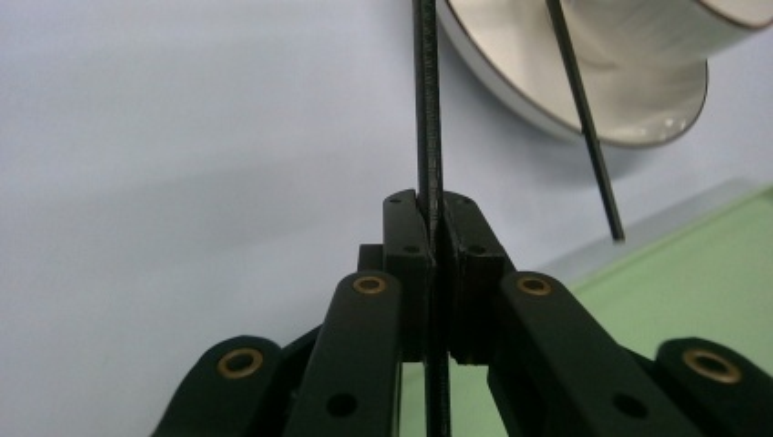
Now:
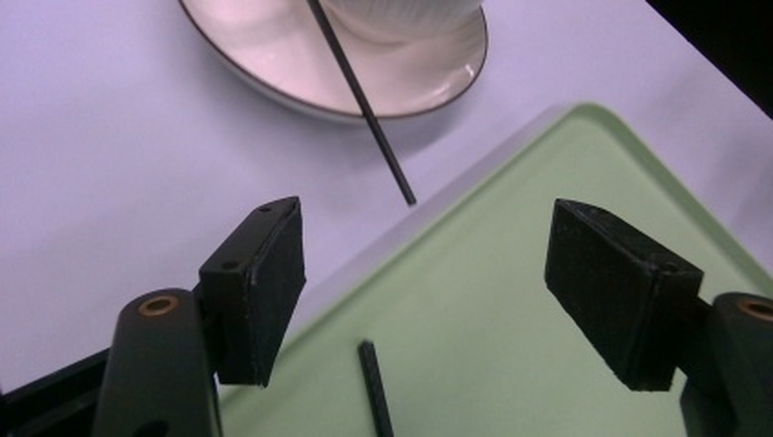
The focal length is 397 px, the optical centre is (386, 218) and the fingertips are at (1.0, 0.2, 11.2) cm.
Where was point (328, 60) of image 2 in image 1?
[538, 63]
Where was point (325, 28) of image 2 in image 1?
[558, 29]
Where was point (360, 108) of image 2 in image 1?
[580, 121]
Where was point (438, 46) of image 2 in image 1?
[642, 81]
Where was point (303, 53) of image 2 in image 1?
[515, 52]
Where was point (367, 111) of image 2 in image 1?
[588, 127]
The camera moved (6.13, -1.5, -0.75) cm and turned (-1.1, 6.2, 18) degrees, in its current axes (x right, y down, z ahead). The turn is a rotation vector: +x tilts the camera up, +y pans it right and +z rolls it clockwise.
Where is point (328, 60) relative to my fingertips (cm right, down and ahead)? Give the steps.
Same point in image 1: (538, 63)
Lens distortion: small
Corrected for the turn = (538, 63) rotated by (1.1, -6.2, -18) degrees = (438, 27)
Parallax in x = 438 - 328 = 110 px
Pixels from centre = 438 - 386 = 52 px
Depth = (focal length * move right - pixels from centre * move ahead) / parallax = (397 * 6.13 - 52 * (-0.75)) / 110 = (2433.61 - (-39)) / 110 = 2472.61 / 110 = 22.5 cm
Right of the camera = (x - centre x) * depth / focal length = (328 - 386) * 22.5 / 397 = -3.3 cm
Down from the camera = (y - centre y) * depth / focal length = (60 - 218) * 22.5 / 397 = -9.0 cm
From the fingertips = (right, down, depth) - fingertips = (-3.3, -9.0, 22.5) - (1.0, 0.2, 11.2) = (-4.3, -9.2, 11.3) cm
Between the fingers? no
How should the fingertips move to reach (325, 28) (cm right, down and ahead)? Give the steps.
Same point in image 1: (558, 29)
Lens distortion: small
Corrected for the turn = (558, 29) rotated by (1.1, -6.2, -18) degrees = (446, -11)
Parallax in x = 446 - 325 = 121 px
Pixels from centre = 446 - 386 = 60 px
Depth = (focal length * move right - pixels from centre * move ahead) / parallax = (397 * 6.13 - 60 * (-0.75)) / 121 = (2433.61 - (-45)) / 121 = 2478.61 / 121 = 20.5 cm
Right of the camera = (x - centre x) * depth / focal length = (325 - 386) * 20.5 / 397 = -3.1 cm
Down from the camera = (y - centre y) * depth / focal length = (28 - 218) * 20.5 / 397 = -9.8 cm
From the fingertips = (right, down, depth) - fingertips = (-3.1, -9.8, 20.5) - (1.0, 0.2, 11.2) = (-4.1, -10.0, 9.3) cm
Between the fingers? no
